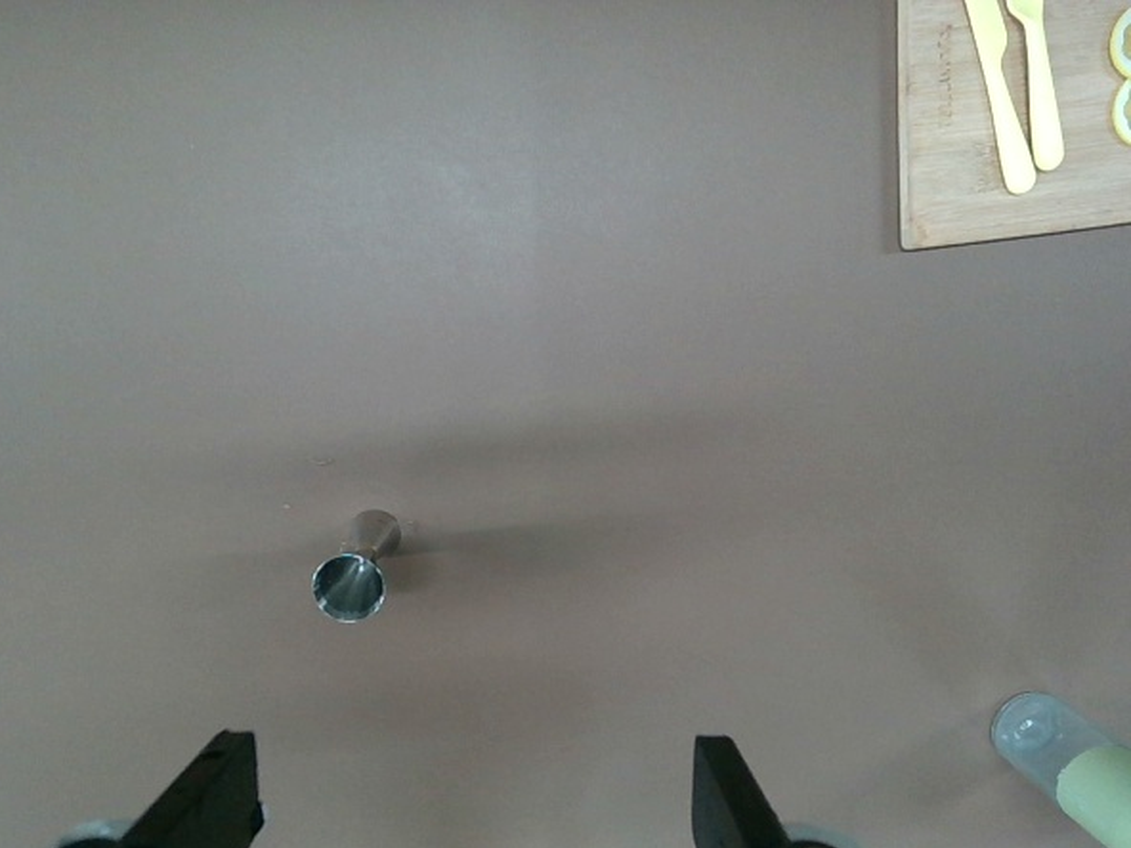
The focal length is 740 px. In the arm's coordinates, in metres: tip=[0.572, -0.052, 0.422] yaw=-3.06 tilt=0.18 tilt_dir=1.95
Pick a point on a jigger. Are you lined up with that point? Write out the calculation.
Jigger: at (348, 583)
Going straight down, the gripper lands at: (483, 407)
Gap right in the picture ≈ -0.096 m
Gap up in the picture ≈ -0.102 m
Picture right, in the arm's axes = (cos(yaw), sin(yaw)) = (cos(-3.06), sin(-3.06)) = (-0.997, -0.082)
Picture up, in the arm's axes = (-sin(yaw), cos(yaw)) = (0.082, -0.997)
Move = gap right × picture right + gap up × picture up = -0.096 × (-0.997, -0.082) + (-0.102) × (0.082, -0.997) = (0.087, 0.110) m
Goal = tip + move = (0.572, -0.052) + (0.087, 0.110) = (0.659, 0.058) m
Distance to move = √(0.087² + 0.110²) = 0.140 m
Lined up (within 0.02 m)? 0.140 ≥ 0.02, so no
